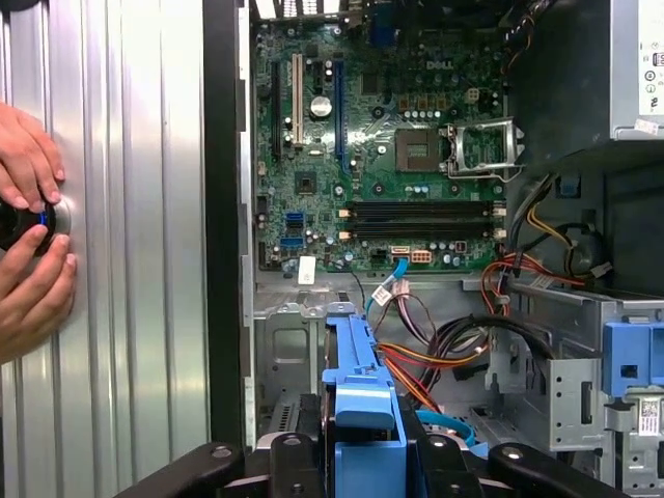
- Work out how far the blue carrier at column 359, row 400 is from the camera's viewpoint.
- 12.0 cm from the camera.
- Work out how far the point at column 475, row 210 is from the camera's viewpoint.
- 40.0 cm from the camera.
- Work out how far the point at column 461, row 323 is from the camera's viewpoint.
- 37.3 cm from the camera.
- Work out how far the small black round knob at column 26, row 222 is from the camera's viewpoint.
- 37.7 cm from the camera.
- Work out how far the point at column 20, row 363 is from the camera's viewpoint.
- 42.3 cm from the camera.
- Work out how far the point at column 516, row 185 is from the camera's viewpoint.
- 41.6 cm from the camera.
